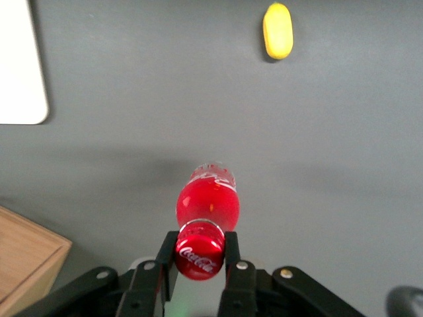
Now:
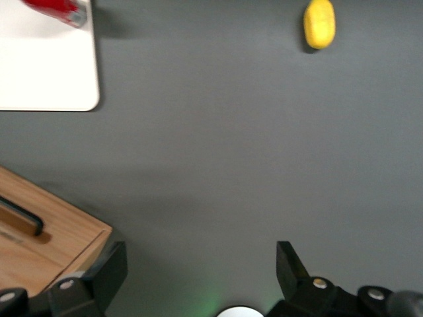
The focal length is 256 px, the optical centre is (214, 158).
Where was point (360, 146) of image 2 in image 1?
[326, 160]
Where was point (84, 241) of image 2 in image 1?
[37, 260]
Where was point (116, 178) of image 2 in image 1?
[73, 193]
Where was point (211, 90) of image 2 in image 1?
[167, 101]
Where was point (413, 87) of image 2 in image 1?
[380, 99]
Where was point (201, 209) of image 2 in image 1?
[162, 223]
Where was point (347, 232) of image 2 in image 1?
[313, 246]
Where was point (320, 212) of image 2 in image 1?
[286, 227]
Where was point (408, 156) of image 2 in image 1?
[375, 169]
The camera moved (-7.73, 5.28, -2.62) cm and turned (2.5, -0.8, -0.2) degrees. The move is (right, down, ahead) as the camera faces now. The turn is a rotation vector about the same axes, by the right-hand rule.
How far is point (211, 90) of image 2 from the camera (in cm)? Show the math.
Same point in image 1: (167, 101)
Lens distortion: small
Corrected for the turn = (167, 101) rotated by (-2.5, 0.8, 0.2) degrees = (171, 113)
Parallax in x = 171 - 211 = -40 px
Pixels from centre = 171 - 214 = -43 px
Depth = (focal length * move right - pixels from centre * move ahead) / parallax = (256 * (-7.73) - (-43) * (-2.62)) / (-40) = (-1978.88 - 112.66) / (-40) = -2091.54 / (-40) = 52.3 cm
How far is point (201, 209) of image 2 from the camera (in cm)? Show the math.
Same point in image 1: (162, 223)
Lens distortion: small
Corrected for the turn = (162, 223) rotated by (-2.5, 0.8, 0.2) degrees = (165, 235)
Parallax in x = 165 - 201 = -36 px
Pixels from centre = 165 - 214 = -49 px
Depth = (focal length * move right - pixels from centre * move ahead) / parallax = (256 * (-7.73) - (-49) * (-2.62)) / (-36) = (-1978.88 - 128.38) / (-36) = -2107.26 / (-36) = 58.5 cm
